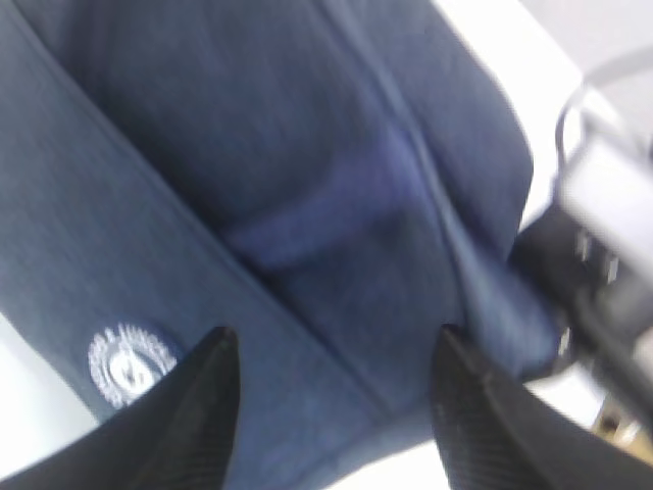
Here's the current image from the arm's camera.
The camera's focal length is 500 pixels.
farther from camera: pixel x=437, y=423 or pixel x=592, y=474? Return JSON.
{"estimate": "pixel x=437, y=423"}

hey which is further back, pixel x=530, y=396 or pixel x=121, y=467
Return JSON.
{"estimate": "pixel x=530, y=396"}

Estimate the true distance between pixel x=551, y=444 and pixel x=592, y=474. Give it in mm. Return JSON.
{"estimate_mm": 8}

What is the distance between the camera and pixel x=597, y=460 in mm? Return JSON.
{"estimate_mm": 67}

I need the actual distance from pixel x=437, y=423 to pixel x=597, y=460, not the on-screen one. Give it in mm. Return JSON.
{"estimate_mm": 49}

Estimate the camera's range to pixel x=551, y=444. Give it in mm. Return JSON.
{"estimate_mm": 71}

